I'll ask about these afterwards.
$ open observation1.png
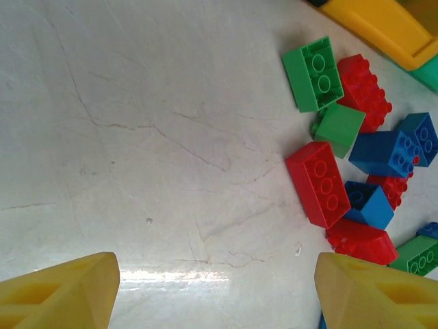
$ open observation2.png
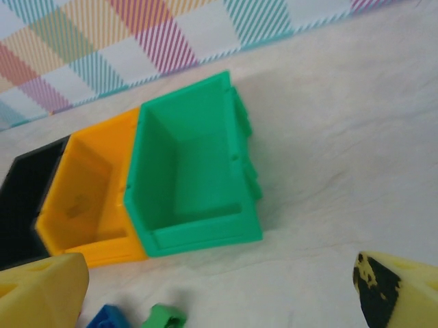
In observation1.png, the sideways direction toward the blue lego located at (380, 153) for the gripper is right.
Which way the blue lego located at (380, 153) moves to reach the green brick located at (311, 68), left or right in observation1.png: left.
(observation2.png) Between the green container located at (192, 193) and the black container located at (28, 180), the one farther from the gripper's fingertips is the black container.
